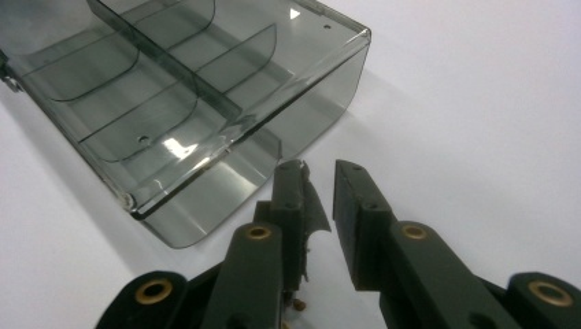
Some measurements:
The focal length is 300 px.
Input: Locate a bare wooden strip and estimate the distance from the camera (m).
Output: The camera can't see the bare wooden strip from here.
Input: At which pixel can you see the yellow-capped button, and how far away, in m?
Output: I can't spot any yellow-capped button.
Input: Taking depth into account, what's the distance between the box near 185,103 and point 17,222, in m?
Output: ~0.098 meters
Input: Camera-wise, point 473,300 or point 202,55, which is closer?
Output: point 473,300
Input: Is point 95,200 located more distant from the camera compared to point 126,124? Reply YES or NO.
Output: NO
